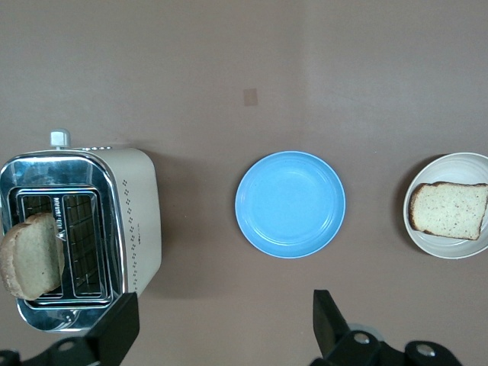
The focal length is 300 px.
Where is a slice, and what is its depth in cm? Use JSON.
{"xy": [31, 255], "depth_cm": 36.4}
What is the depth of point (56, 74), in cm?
51.9
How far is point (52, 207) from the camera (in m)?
0.372
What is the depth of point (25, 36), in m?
0.509
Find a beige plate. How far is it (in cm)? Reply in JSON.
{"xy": [457, 249], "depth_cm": 54.9}
